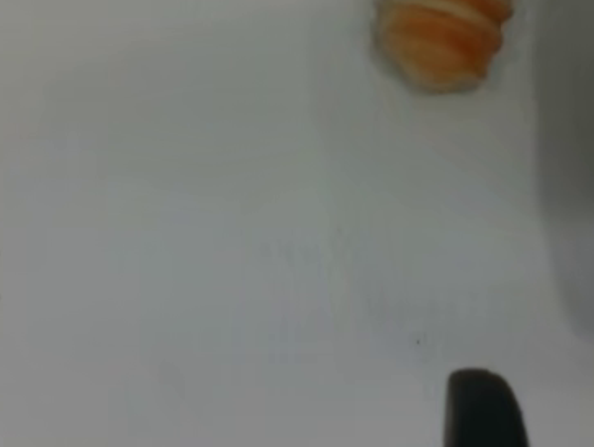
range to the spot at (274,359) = 44.1 centimetres
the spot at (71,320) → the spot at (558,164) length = 23.5 centimetres
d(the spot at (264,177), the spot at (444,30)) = 10.6 centimetres
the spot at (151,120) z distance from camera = 47.3 centimetres
